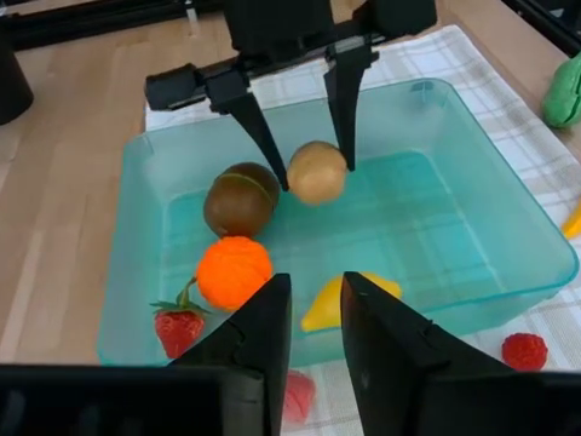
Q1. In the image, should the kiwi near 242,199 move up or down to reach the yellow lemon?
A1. down

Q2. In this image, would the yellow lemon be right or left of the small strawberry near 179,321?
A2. right

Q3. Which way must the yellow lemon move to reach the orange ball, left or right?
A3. left

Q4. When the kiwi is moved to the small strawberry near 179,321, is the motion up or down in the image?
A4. down

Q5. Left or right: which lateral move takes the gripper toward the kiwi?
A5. left

